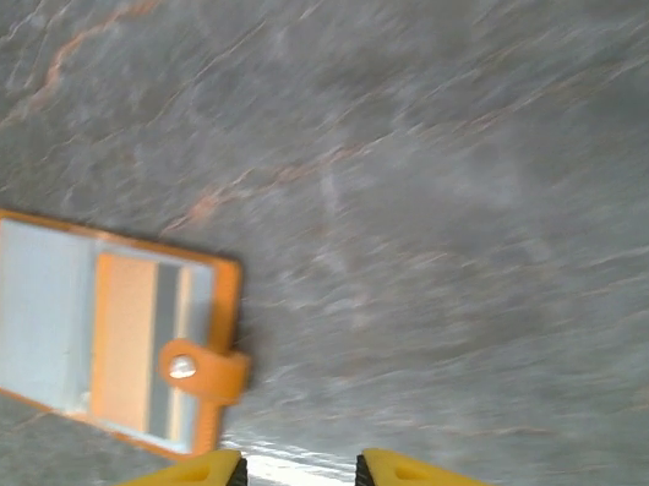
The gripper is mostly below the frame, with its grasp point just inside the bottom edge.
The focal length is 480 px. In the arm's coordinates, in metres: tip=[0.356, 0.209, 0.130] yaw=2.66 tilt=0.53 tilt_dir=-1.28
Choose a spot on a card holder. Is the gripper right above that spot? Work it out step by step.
Card holder: at (105, 329)
Where the gripper would land: (404, 353)
Error right in the image ≈ -0.145 m
Error up in the image ≈ 0.003 m
Image right, in the arm's axes = (cos(yaw), sin(yaw)) = (cos(2.66), sin(2.66)) = (-0.886, 0.463)
Image up, in the arm's axes = (-sin(yaw), cos(yaw)) = (-0.463, -0.886)
Move = error right · image right + error up · image up = -0.145 · (-0.886, 0.463) + 0.003 · (-0.463, -0.886) = (0.127, -0.070) m
New position = tip + move = (0.356, 0.209) + (0.127, -0.070) = (0.483, 0.139) m
Length of the move = √(0.127² + (-0.070)²) = 0.145 m
Lined up (within 0.02 m)? 0.145 ≥ 0.02, so no
